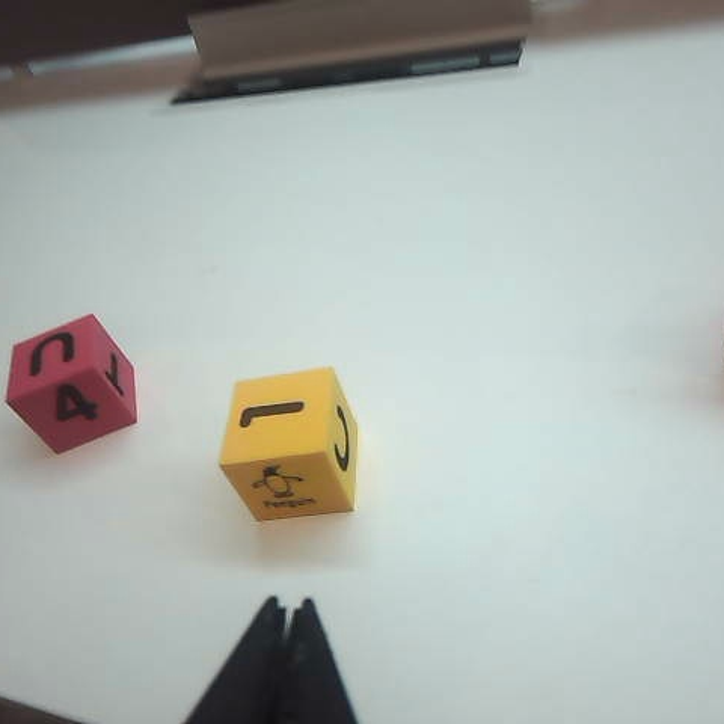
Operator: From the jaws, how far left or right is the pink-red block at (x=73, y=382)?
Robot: Maybe 0.15 m to the left.
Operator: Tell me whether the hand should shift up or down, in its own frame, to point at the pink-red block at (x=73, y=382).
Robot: Move the gripper down.
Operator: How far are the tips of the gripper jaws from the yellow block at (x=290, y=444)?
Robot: The gap is 0.21 m.
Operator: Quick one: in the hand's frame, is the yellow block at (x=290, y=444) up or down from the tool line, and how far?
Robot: It's 0.11 m down.
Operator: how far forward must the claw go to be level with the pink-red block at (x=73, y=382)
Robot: Estimated 0.25 m.
